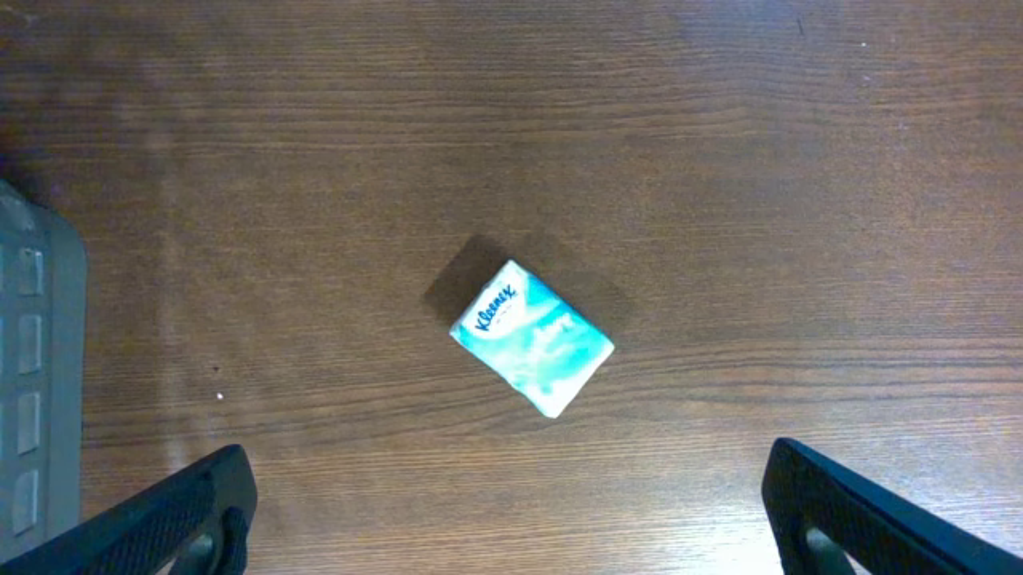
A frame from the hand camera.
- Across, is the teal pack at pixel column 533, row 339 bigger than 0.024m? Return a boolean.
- True
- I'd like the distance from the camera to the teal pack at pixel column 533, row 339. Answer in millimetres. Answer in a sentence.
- In this image, the depth of the teal pack at pixel column 533, row 339 is roughly 272mm.
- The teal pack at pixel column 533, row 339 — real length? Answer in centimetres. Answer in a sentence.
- The true length of the teal pack at pixel column 533, row 339, not its pixel size, is 7.2cm.
